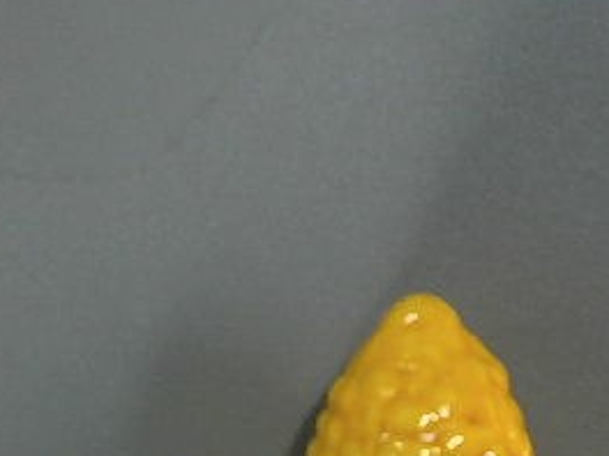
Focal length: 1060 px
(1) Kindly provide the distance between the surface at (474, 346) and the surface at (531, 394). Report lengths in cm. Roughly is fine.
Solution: The distance is about 3 cm.
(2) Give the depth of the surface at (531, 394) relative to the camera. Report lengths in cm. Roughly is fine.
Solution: Somewhere near 18 cm.
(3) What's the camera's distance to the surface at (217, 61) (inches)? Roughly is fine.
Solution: 7 in.
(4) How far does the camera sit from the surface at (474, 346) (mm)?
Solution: It's roughly 158 mm from the lens.
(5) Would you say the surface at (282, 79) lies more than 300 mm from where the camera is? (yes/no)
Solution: no
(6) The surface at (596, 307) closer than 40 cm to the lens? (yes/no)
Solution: yes
